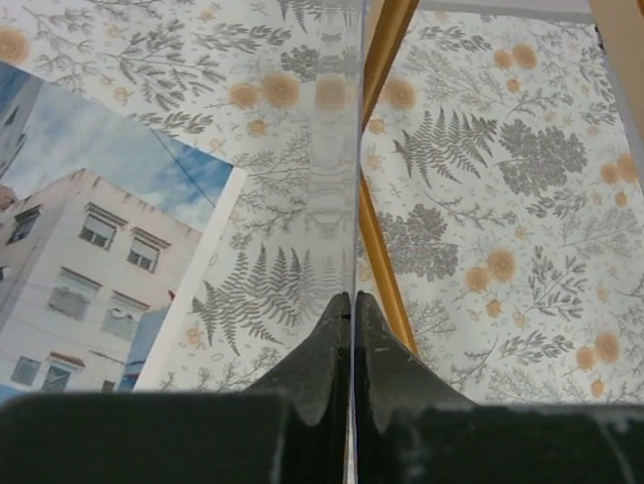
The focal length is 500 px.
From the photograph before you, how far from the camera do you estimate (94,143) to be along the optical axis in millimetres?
490

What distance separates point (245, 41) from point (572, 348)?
20.78 inches

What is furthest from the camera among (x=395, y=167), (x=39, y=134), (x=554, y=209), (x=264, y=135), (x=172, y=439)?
(x=554, y=209)

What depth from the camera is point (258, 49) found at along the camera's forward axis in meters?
0.559

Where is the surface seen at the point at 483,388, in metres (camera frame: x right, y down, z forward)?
(0.180, 0.164, 0.550)

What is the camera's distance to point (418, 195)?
579 mm

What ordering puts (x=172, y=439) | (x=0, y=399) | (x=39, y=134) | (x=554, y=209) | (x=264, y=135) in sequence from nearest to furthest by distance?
(x=172, y=439) < (x=0, y=399) < (x=39, y=134) < (x=264, y=135) < (x=554, y=209)

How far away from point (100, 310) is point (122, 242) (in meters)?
0.064

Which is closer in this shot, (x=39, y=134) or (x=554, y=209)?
(x=39, y=134)

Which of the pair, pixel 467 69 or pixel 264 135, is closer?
pixel 264 135

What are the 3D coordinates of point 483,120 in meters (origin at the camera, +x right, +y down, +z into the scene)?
(0.206, -0.156, 0.630)

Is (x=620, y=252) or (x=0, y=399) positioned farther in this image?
(x=620, y=252)

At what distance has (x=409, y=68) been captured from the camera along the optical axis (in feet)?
2.013

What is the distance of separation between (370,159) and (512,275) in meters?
0.222

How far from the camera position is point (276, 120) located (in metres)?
0.548

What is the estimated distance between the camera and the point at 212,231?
503 millimetres

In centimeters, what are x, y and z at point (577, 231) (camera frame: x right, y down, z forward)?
(33.7, -1.4, 63.7)

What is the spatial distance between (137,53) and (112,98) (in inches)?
2.23

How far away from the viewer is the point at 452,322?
1.825 ft

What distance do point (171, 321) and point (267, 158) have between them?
191 mm

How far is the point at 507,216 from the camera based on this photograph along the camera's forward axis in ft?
1.999

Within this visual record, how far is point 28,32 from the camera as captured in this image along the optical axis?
19.47 inches

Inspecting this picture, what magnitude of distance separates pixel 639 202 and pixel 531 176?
0.190 meters
